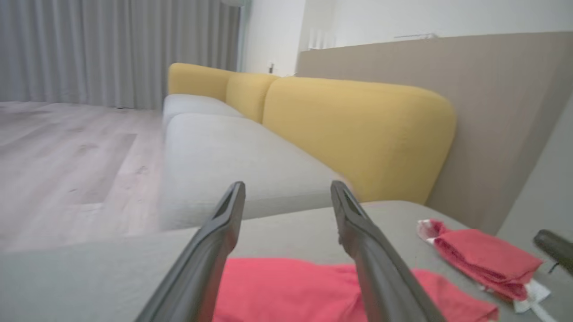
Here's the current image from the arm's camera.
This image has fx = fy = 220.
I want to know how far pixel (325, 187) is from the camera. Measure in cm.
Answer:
64.8
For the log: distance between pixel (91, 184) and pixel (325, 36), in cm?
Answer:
184.8
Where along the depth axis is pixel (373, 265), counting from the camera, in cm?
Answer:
7.3
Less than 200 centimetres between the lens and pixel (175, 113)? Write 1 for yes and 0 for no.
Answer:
1
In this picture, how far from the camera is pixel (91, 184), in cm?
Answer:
105.5
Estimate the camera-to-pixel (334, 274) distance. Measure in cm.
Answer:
24.3
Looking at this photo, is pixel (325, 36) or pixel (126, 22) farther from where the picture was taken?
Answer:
pixel (126, 22)
